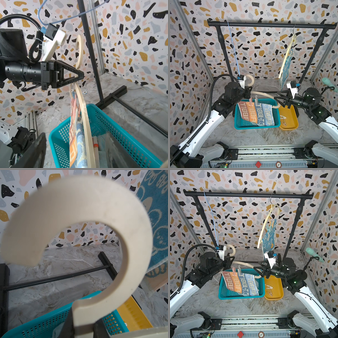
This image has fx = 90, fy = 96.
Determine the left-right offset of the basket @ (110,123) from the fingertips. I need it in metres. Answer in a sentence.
The left/right gap between the gripper fingers and the basket @ (110,123) measures 0.143 meters to the right.
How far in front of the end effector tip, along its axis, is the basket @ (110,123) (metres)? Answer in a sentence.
Projected onto the approach axis, the distance from the fingertips to the basket @ (110,123) comes to 0.218 meters.
